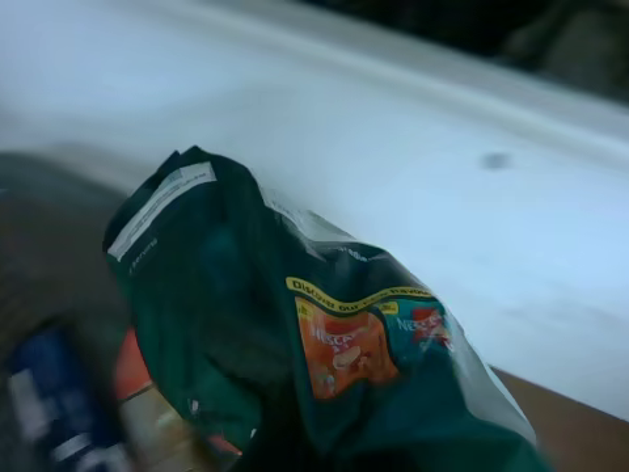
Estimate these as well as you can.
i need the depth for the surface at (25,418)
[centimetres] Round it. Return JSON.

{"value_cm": 45}

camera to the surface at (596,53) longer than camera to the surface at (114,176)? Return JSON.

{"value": false}

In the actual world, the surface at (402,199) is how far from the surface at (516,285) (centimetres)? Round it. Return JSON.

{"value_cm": 17}

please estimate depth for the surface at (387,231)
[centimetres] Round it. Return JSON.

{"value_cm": 51}

